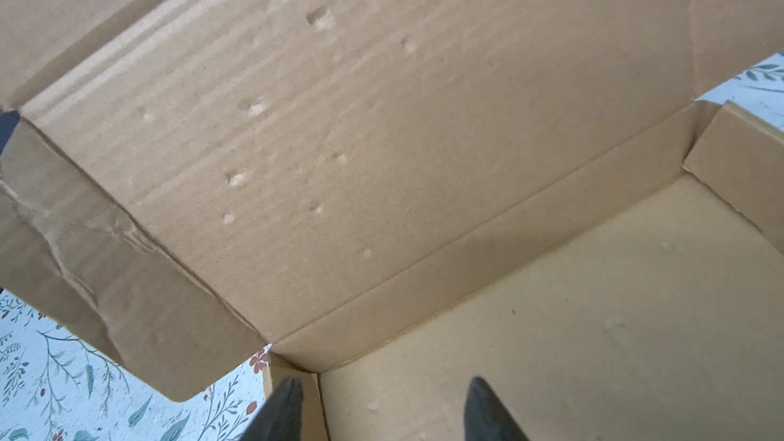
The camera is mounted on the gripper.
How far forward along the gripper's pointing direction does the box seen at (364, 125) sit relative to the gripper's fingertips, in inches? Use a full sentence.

Only counting the approach direction, the box seen at (364, 125) is forward of the fingertip plane by 2.9 inches.

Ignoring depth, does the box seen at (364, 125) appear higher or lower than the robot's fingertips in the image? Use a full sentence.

In the image, the box seen at (364, 125) appears higher than the robot's fingertips.

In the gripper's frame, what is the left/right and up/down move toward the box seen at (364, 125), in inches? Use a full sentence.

The alignment correction needed for the box seen at (364, 125) in the gripper frame is 0.2 inches to the left and 1.8 inches up.

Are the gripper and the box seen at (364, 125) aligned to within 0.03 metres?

No

